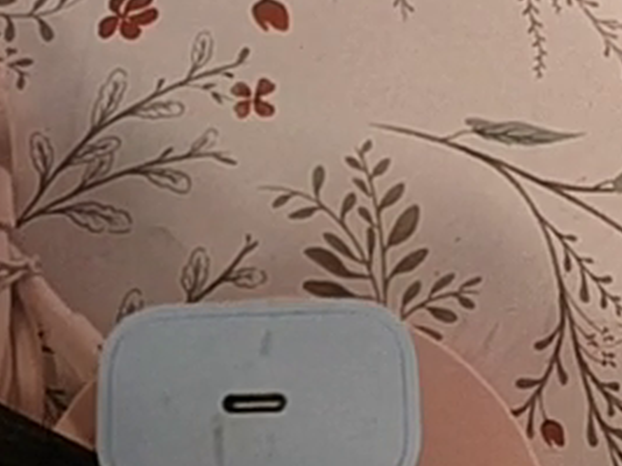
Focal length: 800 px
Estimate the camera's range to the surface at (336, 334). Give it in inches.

4.1 in.

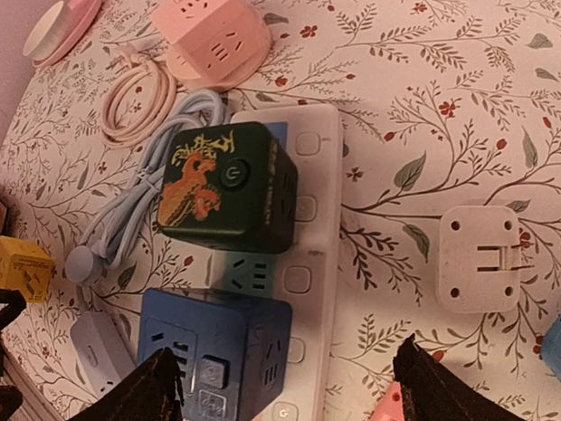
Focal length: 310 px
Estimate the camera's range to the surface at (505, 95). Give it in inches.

7.1 in.

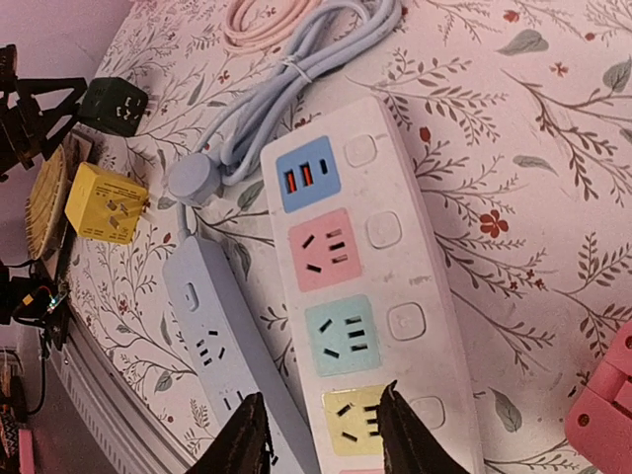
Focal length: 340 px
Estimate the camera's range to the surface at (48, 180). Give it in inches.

16.9 in.

